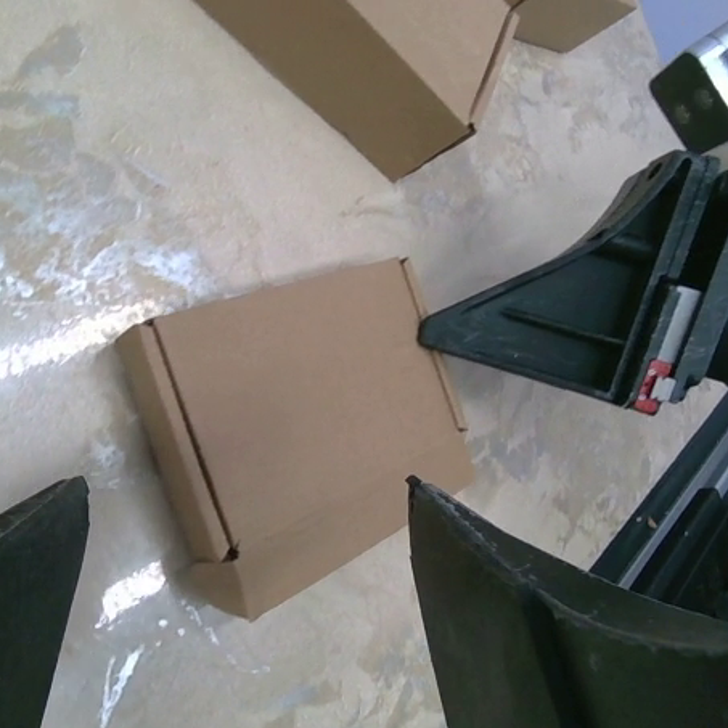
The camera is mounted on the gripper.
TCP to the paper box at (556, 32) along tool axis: 367 millimetres
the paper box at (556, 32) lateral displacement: Right: 194 millimetres
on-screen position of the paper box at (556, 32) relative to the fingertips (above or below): Above
